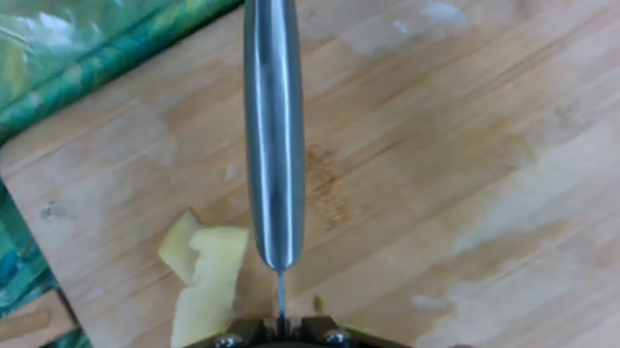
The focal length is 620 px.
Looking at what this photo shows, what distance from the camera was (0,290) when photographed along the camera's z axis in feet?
1.01

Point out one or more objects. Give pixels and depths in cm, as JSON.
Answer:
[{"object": "wooden board", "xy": [503, 157], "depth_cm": 29.8}]

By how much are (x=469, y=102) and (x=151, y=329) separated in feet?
0.61

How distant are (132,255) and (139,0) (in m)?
0.13

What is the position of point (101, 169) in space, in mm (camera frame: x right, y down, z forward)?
(-101, -2, 297)

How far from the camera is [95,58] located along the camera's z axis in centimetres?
28.7

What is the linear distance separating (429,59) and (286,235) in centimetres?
16.8

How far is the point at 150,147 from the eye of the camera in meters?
0.30

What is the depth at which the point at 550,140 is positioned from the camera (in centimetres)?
29.8

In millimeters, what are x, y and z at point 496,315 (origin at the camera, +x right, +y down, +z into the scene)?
(86, 65, 292)

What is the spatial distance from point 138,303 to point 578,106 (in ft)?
0.75

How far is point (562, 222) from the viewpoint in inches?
11.63

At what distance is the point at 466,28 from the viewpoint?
0.995 ft

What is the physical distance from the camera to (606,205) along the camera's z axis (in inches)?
11.65

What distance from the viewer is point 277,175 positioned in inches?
6.32
